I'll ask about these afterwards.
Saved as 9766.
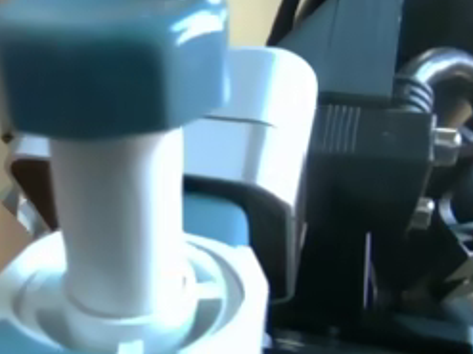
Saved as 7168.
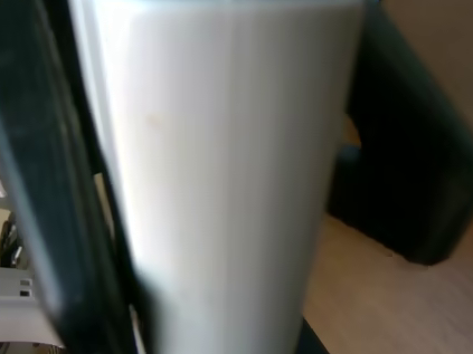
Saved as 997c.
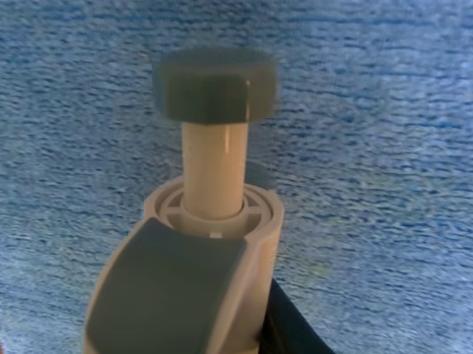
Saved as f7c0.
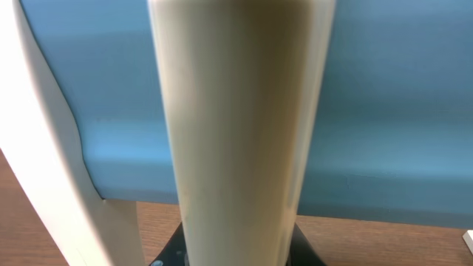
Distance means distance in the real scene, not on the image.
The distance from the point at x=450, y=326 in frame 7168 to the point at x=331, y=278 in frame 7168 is 107mm.
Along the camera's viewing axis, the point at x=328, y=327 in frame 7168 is 362mm out.
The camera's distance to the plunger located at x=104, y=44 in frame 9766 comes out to 48mm.
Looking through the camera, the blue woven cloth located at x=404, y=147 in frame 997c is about 118mm away.
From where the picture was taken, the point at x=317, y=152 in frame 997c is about 123mm away.
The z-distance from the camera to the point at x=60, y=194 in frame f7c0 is 80mm.
